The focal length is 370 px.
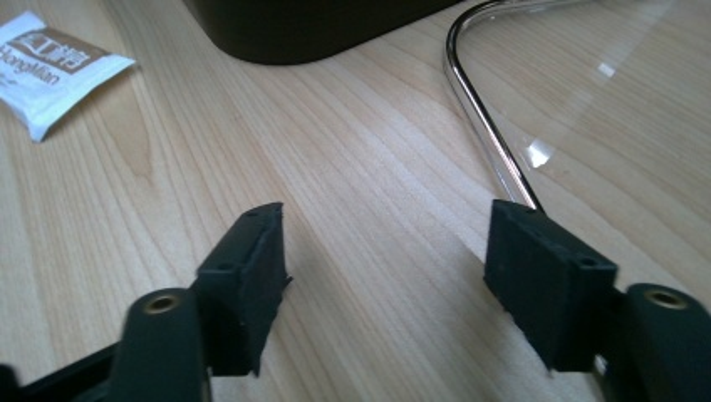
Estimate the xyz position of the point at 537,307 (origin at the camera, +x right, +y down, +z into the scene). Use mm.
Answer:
(36, 21, 72)

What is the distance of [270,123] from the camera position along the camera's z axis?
13.8 cm

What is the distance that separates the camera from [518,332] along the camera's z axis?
9.7 cm

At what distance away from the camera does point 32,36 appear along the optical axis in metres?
0.16

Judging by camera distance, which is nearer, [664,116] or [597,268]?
[597,268]

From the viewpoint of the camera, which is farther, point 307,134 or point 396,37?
point 396,37

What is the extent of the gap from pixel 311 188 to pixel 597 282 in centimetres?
8.5

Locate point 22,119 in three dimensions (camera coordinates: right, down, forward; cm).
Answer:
(-12.9, -3.2, 14.1)

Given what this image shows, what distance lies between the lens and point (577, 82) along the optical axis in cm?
14.5

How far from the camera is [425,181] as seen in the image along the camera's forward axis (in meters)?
0.12

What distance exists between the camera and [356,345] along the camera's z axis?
97 millimetres

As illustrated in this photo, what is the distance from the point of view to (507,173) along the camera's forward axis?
123 mm

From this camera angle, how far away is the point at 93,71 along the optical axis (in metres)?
0.15

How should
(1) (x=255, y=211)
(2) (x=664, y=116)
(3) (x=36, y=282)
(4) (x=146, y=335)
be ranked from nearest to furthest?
(4) (x=146, y=335), (1) (x=255, y=211), (3) (x=36, y=282), (2) (x=664, y=116)

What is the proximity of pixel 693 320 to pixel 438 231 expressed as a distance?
0.210 ft

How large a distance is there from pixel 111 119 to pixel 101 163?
0.02 meters

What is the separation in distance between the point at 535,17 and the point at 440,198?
11.2cm
